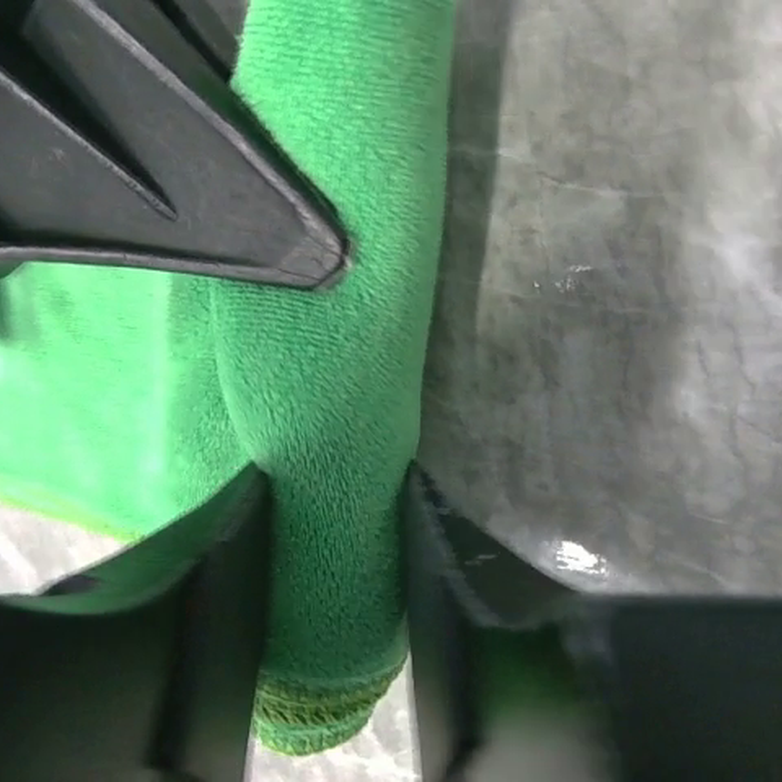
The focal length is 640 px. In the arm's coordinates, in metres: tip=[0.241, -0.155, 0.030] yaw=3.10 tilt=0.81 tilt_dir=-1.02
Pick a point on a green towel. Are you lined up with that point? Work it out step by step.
Green towel: at (127, 390)
Going straight down, the gripper lands at: (387, 445)
Offset right in the picture ≈ -0.086 m
Offset up in the picture ≈ 0.006 m
Picture right, in the arm's axes = (cos(yaw), sin(yaw)) = (cos(3.10), sin(3.10)) = (-0.999, 0.042)
Picture up, in the arm's axes = (-sin(yaw), cos(yaw)) = (-0.042, -0.999)
Move = offset right × picture right + offset up × picture up = -0.086 × (-0.999, 0.042) + 0.006 × (-0.042, -0.999) = (0.086, -0.010) m
New position = tip + move = (0.241, -0.155) + (0.086, -0.010) = (0.327, -0.165) m
Distance to move = √(0.086² + (-0.010)²) = 0.087 m
Lined up (within 0.02 m)? 0.087 ≥ 0.02, so no
